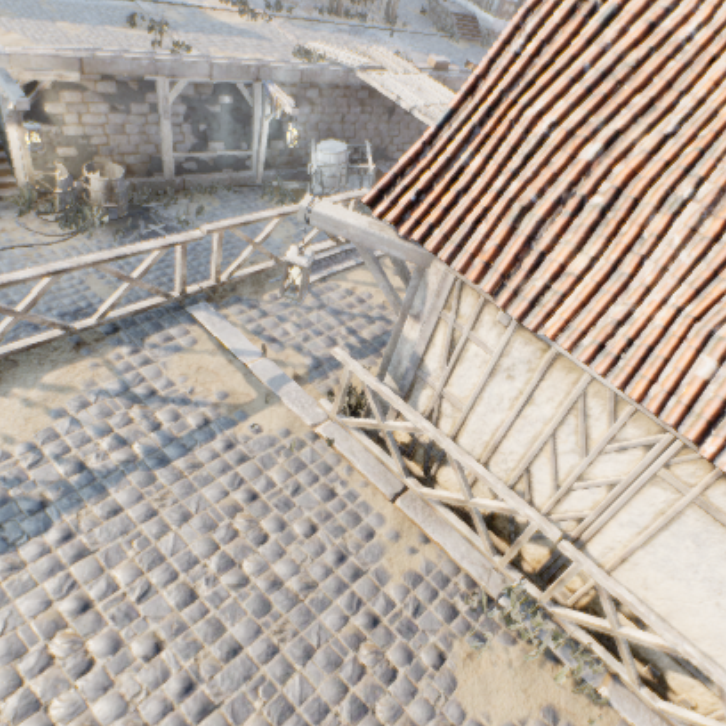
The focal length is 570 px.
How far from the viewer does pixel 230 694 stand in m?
5.10

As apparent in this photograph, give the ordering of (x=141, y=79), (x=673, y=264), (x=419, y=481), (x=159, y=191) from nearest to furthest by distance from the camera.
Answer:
(x=673, y=264) → (x=419, y=481) → (x=141, y=79) → (x=159, y=191)

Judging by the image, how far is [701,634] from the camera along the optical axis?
5366mm

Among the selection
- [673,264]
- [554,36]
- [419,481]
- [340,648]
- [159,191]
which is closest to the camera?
[673,264]

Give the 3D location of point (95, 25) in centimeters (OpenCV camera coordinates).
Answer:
(-682, -859, 1598)

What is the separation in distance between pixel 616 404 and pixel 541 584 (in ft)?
8.92

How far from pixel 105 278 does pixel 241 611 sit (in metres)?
10.5

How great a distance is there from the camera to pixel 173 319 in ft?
28.2

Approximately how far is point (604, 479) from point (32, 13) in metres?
17.5

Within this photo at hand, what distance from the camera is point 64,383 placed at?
287 inches

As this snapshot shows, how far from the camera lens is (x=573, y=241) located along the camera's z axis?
540 centimetres

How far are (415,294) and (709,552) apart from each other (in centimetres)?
391

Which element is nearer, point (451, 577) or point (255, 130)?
point (451, 577)

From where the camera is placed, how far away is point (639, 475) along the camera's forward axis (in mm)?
5240

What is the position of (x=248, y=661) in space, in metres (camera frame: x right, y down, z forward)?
(-1.09, 2.88, 5.35)

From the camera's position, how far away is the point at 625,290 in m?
5.15

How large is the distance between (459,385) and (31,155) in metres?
13.5

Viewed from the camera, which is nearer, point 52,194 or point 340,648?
point 340,648

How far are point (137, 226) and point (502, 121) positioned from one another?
1215 cm

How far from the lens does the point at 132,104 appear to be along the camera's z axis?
15.7 metres

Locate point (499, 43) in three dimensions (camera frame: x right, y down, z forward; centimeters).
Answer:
(145, -331, 616)

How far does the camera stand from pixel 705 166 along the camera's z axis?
5.18 m

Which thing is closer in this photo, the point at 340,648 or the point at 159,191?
the point at 340,648
